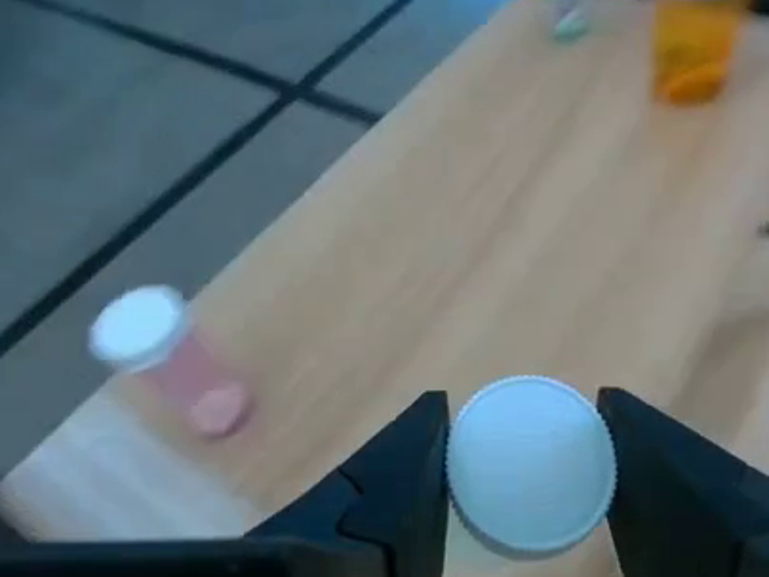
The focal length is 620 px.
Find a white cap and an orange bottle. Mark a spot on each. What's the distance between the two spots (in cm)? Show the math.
White cap: pixel (530, 442), depth ≈ 9.2 cm
Orange bottle: pixel (688, 2), depth ≈ 26.9 cm
Difference across the image ≈ 17.9 cm
Depth difference = 26.9 − 9.2 = 17.7 cm
Total distance = √(difference across the image² + depth difference²) = √(17.9² + 17.7²) = 25.2 cm
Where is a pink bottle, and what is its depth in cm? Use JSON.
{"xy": [145, 341], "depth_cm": 18.3}
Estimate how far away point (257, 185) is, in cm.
183.1
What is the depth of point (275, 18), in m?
2.388
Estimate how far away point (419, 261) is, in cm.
27.1
